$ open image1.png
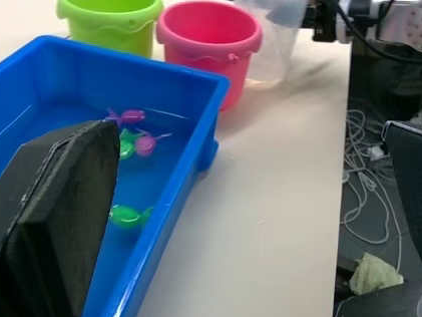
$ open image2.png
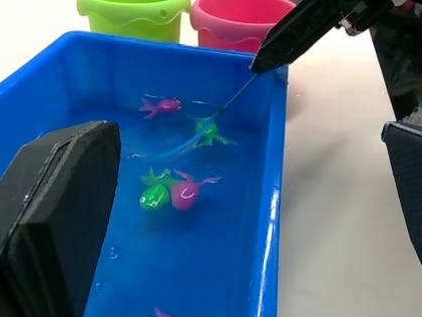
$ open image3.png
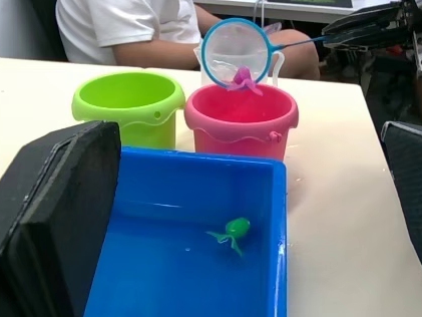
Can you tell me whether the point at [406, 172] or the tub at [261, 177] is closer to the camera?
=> The point at [406, 172] sits closer.
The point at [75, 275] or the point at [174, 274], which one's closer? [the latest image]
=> It's the point at [75, 275].
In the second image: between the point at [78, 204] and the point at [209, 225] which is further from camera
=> The point at [209, 225] is the farther one.
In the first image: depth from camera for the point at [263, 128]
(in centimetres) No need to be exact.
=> Around 45 cm.
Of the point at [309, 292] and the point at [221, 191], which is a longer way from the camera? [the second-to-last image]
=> It's the point at [221, 191].
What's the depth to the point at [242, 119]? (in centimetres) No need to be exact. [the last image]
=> That's 44 cm.
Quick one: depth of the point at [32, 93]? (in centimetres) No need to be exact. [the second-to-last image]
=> That's 30 cm.
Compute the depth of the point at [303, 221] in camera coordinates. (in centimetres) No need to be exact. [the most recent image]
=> About 39 cm from the camera.
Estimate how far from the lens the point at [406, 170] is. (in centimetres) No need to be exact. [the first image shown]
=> The camera is 9 cm from the point at [406, 170].
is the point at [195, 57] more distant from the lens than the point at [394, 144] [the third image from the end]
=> yes
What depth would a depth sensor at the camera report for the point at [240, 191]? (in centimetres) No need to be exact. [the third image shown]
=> Estimated at 33 cm.
